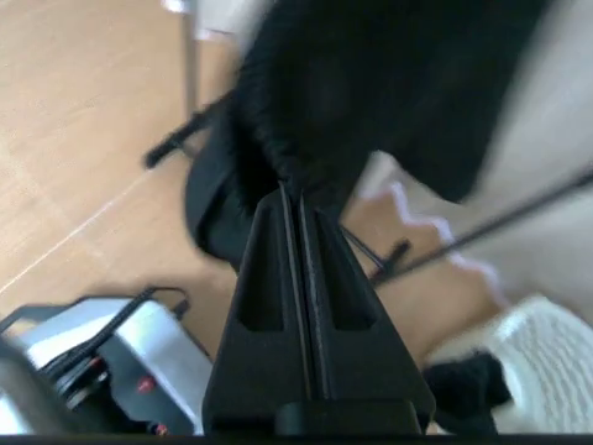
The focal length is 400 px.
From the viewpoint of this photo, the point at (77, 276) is 105 centimeters away.
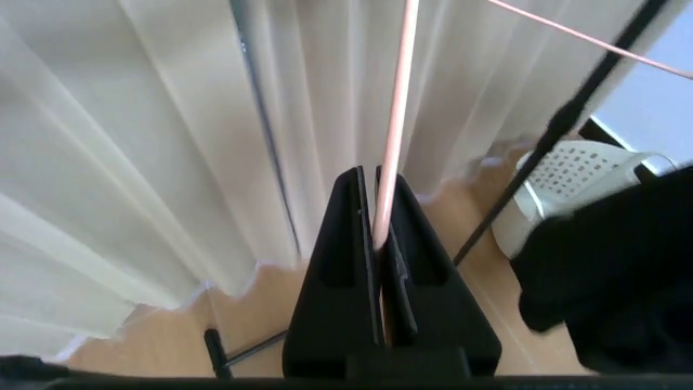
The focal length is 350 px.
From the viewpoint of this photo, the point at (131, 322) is 116 centimeters away.
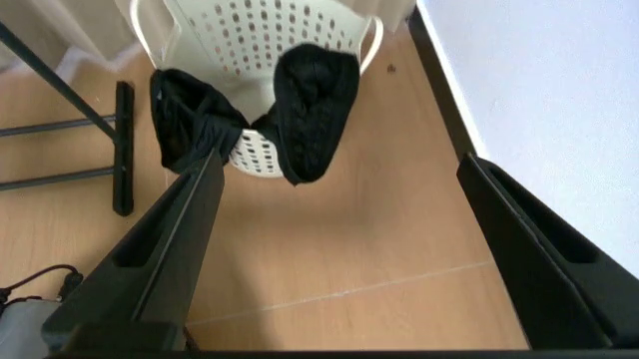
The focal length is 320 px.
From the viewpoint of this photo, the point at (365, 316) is 77 centimeters away.
